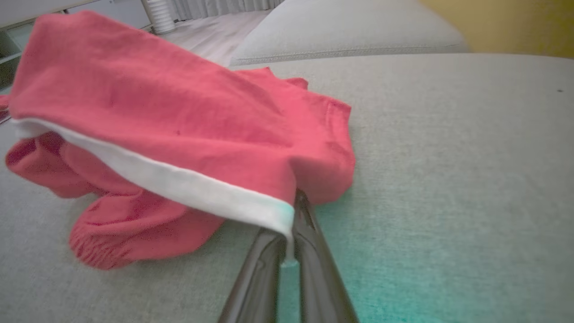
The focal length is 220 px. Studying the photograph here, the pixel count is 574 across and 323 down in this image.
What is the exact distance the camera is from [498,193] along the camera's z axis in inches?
4.82

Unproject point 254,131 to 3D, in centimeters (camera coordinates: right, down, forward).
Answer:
(-1.8, -2.6, 11.8)

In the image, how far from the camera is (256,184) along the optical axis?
91 millimetres

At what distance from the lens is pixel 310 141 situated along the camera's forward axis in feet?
0.415

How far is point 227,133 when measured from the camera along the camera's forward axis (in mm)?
115

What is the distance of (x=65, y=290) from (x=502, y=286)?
223mm

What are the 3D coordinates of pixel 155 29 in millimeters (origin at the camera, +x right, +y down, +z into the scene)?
(-1585, -1814, 2593)

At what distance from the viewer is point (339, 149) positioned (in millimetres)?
130

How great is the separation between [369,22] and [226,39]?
200.8cm

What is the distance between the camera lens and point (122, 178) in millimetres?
111

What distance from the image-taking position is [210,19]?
2981 millimetres

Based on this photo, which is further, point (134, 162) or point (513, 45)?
point (513, 45)

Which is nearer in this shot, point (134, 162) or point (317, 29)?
point (134, 162)

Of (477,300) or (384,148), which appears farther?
(384,148)

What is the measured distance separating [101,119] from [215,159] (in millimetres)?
63

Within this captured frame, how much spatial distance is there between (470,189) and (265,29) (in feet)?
2.068

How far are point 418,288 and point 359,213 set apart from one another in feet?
0.144

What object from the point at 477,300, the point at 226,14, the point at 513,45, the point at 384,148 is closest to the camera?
the point at 477,300

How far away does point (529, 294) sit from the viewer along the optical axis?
0.295 ft

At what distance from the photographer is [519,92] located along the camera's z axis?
0.634 feet

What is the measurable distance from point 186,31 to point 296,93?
10.502 ft

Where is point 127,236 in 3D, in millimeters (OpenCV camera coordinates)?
(-78, 28, 106)

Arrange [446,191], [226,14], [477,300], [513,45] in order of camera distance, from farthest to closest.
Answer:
[226,14]
[513,45]
[446,191]
[477,300]
